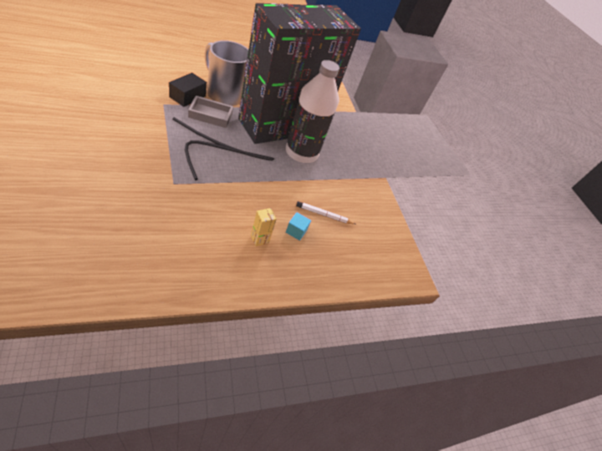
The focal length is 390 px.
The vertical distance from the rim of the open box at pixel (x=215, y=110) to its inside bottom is 1.4 cm.
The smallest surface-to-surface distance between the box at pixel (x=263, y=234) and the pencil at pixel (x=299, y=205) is 8.4 cm.
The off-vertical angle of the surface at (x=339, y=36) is 0 degrees.
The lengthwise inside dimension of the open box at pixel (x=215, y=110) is 6.7 cm.
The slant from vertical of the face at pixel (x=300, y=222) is 89 degrees.
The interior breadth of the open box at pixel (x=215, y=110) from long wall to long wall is 4.2 cm.
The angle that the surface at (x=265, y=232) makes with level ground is 90 degrees.
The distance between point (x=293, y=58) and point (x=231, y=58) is 22.5 cm.
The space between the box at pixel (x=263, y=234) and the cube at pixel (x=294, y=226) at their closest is 3.4 cm.
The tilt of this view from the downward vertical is 41 degrees.
